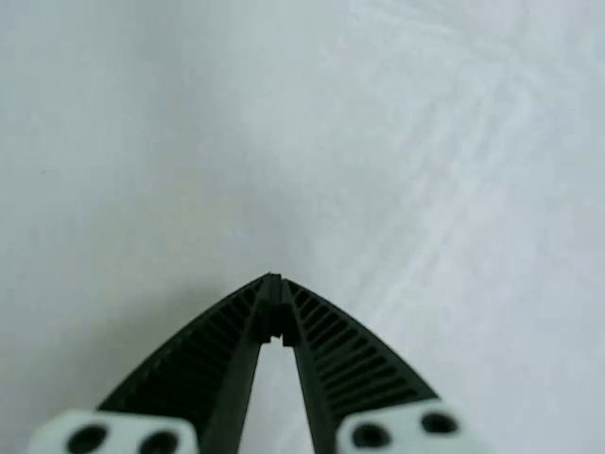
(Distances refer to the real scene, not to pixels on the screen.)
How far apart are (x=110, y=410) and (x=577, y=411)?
0.456 ft

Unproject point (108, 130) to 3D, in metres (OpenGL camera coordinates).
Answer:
(-0.078, 0.038, -0.172)

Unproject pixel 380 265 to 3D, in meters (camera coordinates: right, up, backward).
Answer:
(0.027, -0.014, -0.151)

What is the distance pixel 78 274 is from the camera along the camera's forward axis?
0.534 ft

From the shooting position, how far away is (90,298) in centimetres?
16.1

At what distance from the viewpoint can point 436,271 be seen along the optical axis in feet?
0.488

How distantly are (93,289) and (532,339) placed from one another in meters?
0.157

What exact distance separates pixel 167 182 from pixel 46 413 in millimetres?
95

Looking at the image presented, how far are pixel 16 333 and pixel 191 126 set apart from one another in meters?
0.103

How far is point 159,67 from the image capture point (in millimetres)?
174

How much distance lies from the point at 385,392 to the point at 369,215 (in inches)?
3.11

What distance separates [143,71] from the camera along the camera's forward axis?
0.174m

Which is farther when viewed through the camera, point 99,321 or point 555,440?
point 99,321

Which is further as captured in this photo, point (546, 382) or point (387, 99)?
point (387, 99)

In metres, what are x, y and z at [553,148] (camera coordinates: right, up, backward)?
(0.089, 0.028, -0.153)

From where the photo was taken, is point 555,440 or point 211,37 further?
point 211,37

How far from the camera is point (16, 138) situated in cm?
17.5

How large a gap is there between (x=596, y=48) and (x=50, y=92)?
0.215 meters

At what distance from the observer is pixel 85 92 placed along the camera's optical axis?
175 mm

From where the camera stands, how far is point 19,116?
177 millimetres

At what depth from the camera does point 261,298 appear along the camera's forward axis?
119mm
